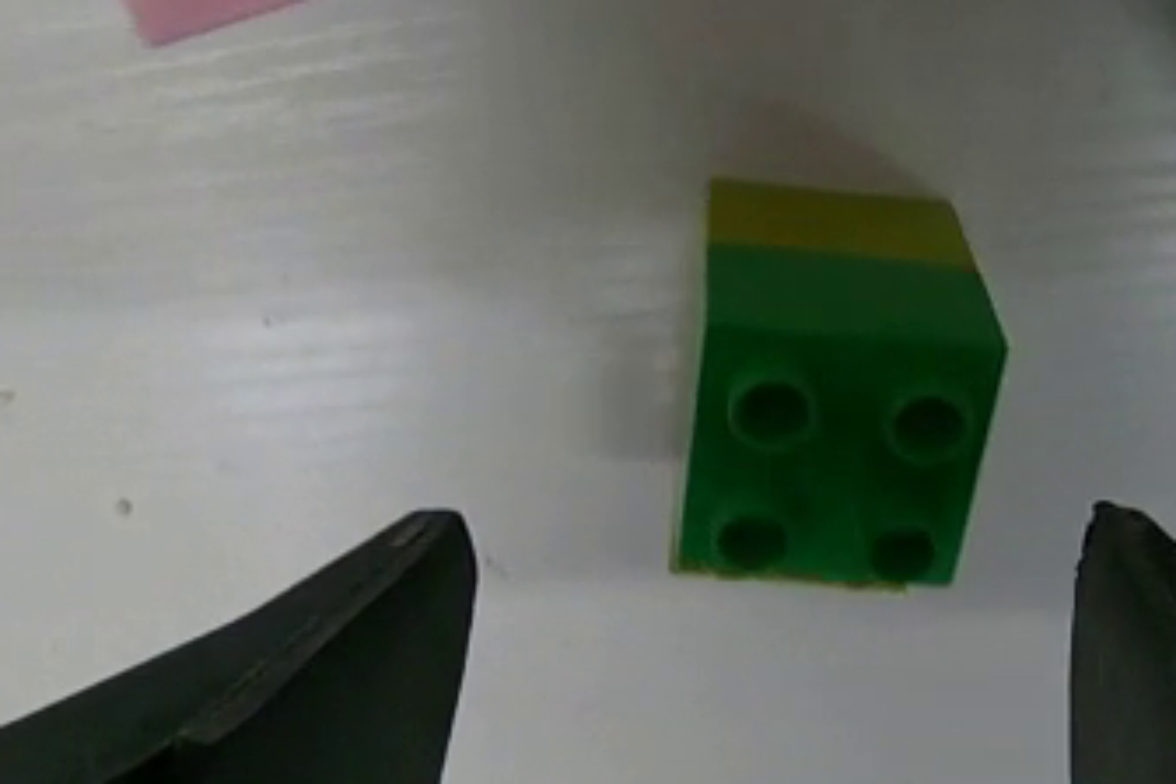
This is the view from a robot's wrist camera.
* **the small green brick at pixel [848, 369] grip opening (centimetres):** 3
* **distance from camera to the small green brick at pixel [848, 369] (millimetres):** 142
